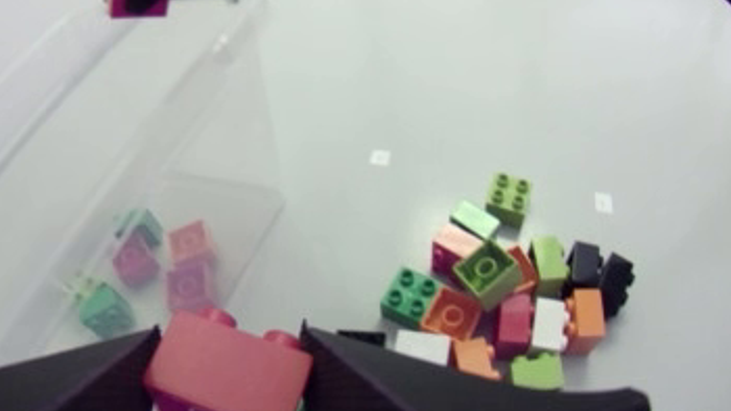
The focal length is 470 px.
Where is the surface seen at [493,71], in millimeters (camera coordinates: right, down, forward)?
(138, -134, 466)

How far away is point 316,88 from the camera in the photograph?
0.477 m

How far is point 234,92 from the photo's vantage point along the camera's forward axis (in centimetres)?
26.4

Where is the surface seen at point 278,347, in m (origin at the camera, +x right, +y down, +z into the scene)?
(-0.017, 0.030, 0.095)

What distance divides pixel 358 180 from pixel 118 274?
0.229 metres

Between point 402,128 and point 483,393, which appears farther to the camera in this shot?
point 402,128

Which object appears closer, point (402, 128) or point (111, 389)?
point (111, 389)

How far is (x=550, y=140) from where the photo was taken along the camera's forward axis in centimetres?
40.0

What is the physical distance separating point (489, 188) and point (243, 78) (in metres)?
0.194

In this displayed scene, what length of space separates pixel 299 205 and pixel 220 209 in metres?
0.106

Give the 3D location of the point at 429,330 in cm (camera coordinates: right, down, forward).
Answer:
(4.1, 7.5, 28.2)

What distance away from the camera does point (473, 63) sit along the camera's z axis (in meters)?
0.477

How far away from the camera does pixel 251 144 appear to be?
30.3cm

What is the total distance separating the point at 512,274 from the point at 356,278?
116 mm

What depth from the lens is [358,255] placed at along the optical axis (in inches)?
13.70

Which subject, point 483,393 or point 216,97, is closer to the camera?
point 483,393

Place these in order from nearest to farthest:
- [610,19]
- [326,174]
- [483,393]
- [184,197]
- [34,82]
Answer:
1. [483,393]
2. [184,197]
3. [34,82]
4. [326,174]
5. [610,19]

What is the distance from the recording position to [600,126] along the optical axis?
0.406m

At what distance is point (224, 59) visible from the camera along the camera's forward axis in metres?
0.226

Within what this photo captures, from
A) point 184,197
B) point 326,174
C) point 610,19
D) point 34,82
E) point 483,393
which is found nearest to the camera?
point 483,393

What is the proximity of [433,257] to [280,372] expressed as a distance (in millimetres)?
241

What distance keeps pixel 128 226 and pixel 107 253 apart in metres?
0.017

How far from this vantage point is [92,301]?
183mm
